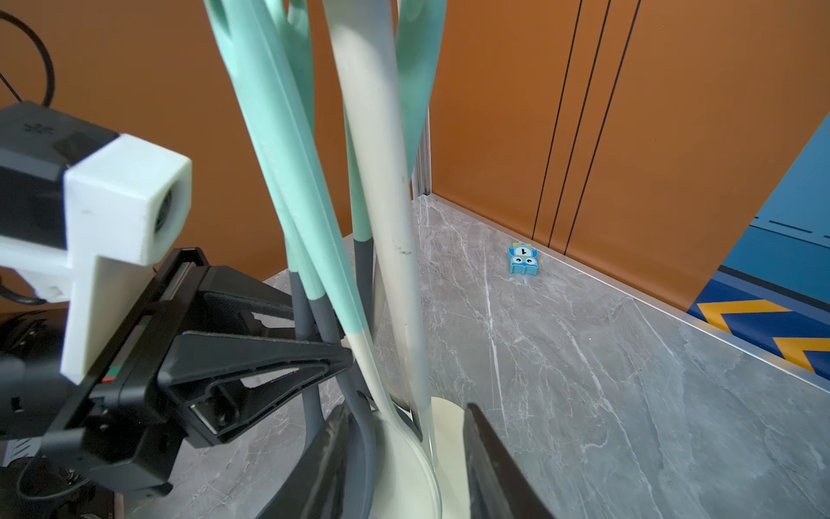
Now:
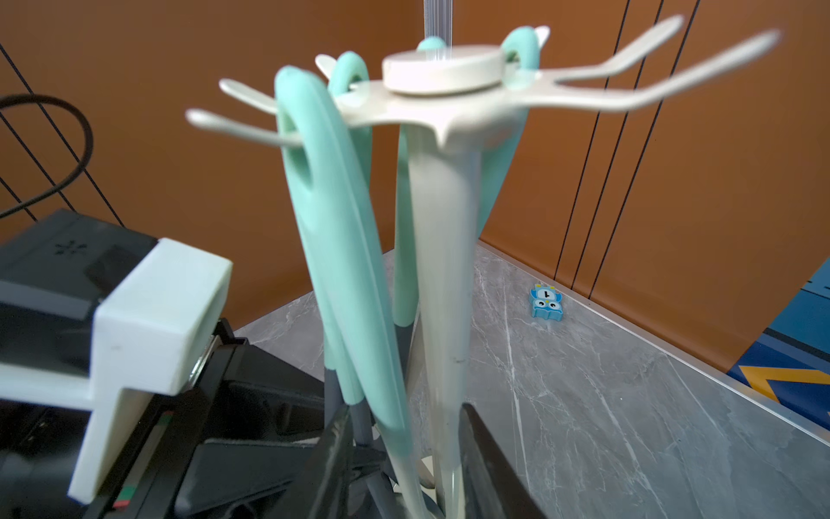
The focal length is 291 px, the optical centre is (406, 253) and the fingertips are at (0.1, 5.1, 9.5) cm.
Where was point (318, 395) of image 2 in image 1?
[288, 305]
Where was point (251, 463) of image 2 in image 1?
[225, 352]
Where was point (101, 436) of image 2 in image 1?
[84, 307]
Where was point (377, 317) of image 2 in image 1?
[309, 180]
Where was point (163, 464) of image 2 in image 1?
[145, 352]
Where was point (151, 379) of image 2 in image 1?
[122, 247]
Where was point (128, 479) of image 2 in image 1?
[113, 363]
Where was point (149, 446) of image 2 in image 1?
[131, 340]
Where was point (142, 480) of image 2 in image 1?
[126, 362]
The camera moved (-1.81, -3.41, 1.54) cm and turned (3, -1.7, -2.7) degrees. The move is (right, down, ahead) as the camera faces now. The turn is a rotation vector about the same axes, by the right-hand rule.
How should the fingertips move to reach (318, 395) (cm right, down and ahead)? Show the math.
Match in image 1: (288, 305)
Lens distortion: small
With the camera's turn undone = (288, 305) rotated by (-3, 1.7, 2.7) degrees = (294, 315)
Disparity in y = 315 − 395 = -80 px
Pixels from centre = 315 − 253 = 62 px
Depth = (focal length × move down − pixels from centre × move ahead) ÷ disparity = (291 × (-3.41) − 62 × 1.54) ÷ (-80) = (-992.31 − 95.48) ÷ (-80) = -1087.79 ÷ (-80) = 13.6 cm
Right of the camera ≈ -4.1 cm
Down from the camera ≈ 6.2 cm
Offset = (right, down, depth) − fingertips = (-4.1, 6.2, 13.6) − (0.1, 5.1, 9.5) = (-4.2, 1.1, 4.1) cm
If I closed now, would that point be between the fingertips? no
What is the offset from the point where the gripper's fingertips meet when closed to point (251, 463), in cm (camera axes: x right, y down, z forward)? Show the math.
Match in image 1: (225, 352)
Lens distortion: small
With the camera's turn undone = (225, 352) rotated by (-3, 1.7, 2.7) degrees = (229, 359)
Disparity in y = 359 − 463 = -104 px
Pixels from centre = 359 − 253 = 106 px
Depth = (focal length × move down − pixels from centre × move ahead) ÷ disparity = (291 × (-3.41) − 106 × 1.54) ÷ (-104) = (-992.31 − 163.24) ÷ (-104) = -1155.55 ÷ (-104) = 11.1 cm
Right of the camera ≈ -5.9 cm
Down from the camera ≈ 7.5 cm
Offset = (right, down, depth) − fingertips = (-5.9, 7.5, 11.1) − (0.1, 5.1, 9.5) = (-6.0, 2.4, 1.6) cm
If I closed now, would that point be between the fingertips? no
